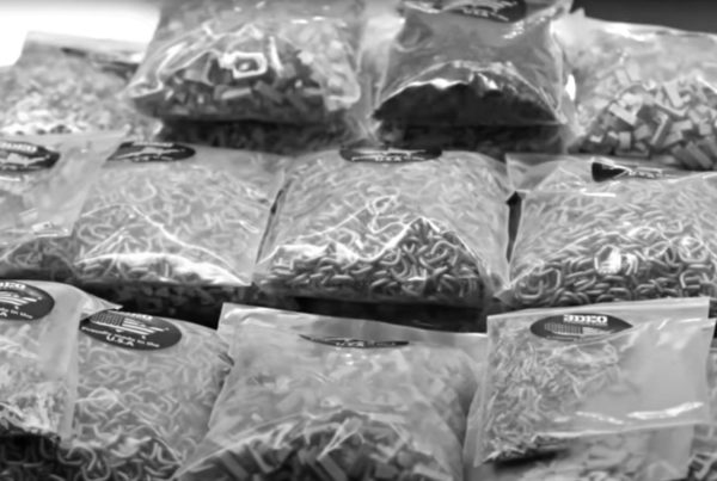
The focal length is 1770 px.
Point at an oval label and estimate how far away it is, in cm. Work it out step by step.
Position in the image: (356, 343)
Opposite edges: (300, 335), (408, 344)
Size in pixels = sqrt((408 - 300)**2 + (344 - 335)**2) = 108 px
Real size ~ 6.1 cm
Distance from the camera = focal length * real size / size in pixels = 1770 * 6.1 / 108 = 100.0 cm
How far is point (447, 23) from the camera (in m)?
1.155
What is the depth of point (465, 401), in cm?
99.0
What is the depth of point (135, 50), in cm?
125.5
